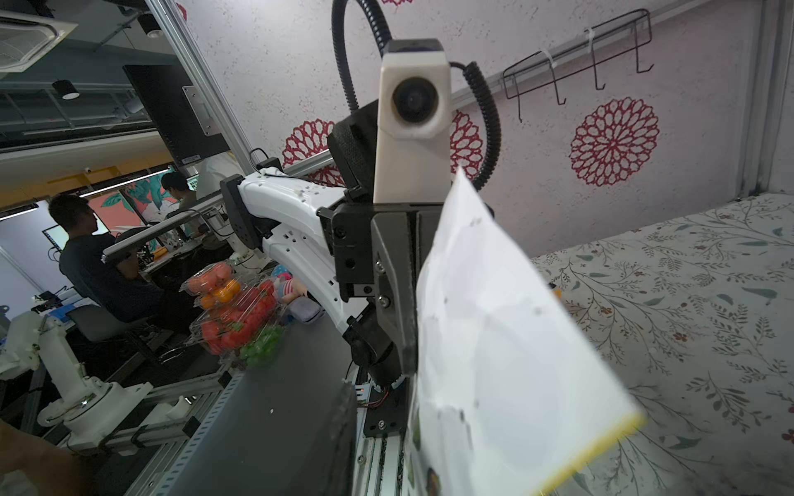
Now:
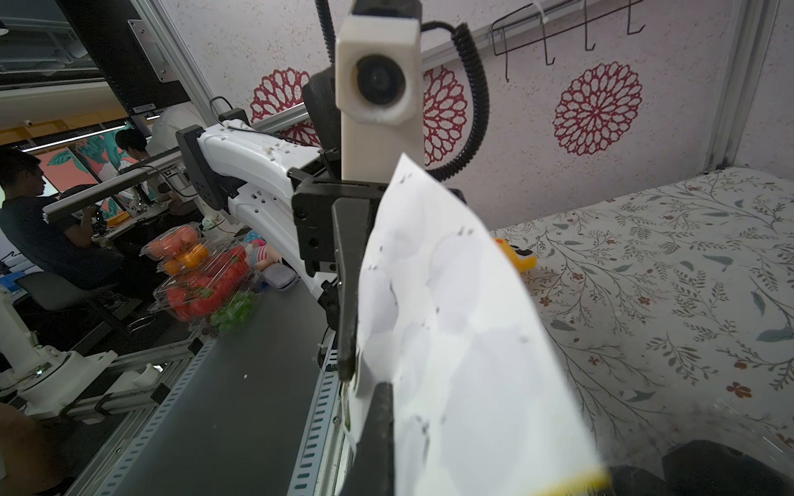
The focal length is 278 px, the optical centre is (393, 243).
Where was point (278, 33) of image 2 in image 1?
[308, 90]
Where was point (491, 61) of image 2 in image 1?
[504, 103]
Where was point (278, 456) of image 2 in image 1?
out of view
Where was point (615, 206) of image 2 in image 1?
[642, 236]
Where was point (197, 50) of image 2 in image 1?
[238, 108]
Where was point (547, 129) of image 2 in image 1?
[564, 162]
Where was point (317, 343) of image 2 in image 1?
[341, 378]
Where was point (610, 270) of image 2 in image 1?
[640, 303]
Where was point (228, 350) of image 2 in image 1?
[255, 383]
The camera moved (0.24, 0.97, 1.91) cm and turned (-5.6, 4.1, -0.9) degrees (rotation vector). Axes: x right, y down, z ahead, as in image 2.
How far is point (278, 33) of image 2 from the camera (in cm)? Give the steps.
Match in image 1: (308, 90)
Lens distortion: small, but non-square pixels can throw off triangulation
Depth ≈ 55.1 cm
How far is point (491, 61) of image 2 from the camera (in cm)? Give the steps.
Match in image 1: (504, 103)
Lens distortion: small, but non-square pixels can throw off triangulation
Depth ≈ 55.4 cm
